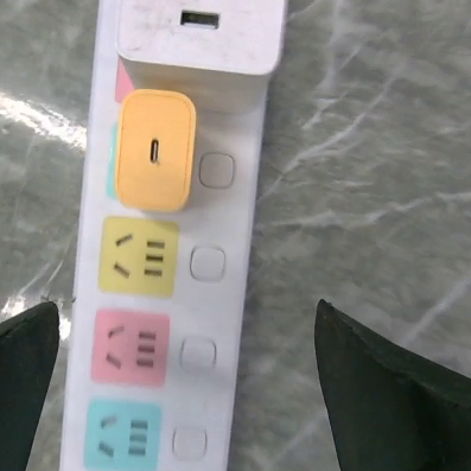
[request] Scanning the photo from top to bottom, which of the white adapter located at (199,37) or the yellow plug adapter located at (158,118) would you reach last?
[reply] the yellow plug adapter
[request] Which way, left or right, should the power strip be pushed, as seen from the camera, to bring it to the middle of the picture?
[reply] right
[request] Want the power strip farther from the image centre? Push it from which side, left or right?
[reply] right
